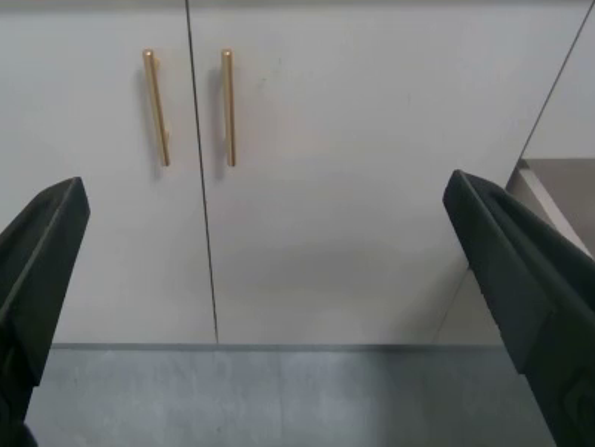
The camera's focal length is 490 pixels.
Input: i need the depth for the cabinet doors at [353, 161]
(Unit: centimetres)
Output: Approximately 62.9 centimetres.
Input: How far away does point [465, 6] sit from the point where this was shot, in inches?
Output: Maybe 19.5 inches.
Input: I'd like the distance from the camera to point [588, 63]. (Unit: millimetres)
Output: That's 565 millimetres.
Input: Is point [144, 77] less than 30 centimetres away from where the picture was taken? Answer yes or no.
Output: No.
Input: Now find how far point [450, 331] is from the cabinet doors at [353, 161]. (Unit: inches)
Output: Just about 18.9 inches.
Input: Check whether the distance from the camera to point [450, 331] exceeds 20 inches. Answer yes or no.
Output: Yes.
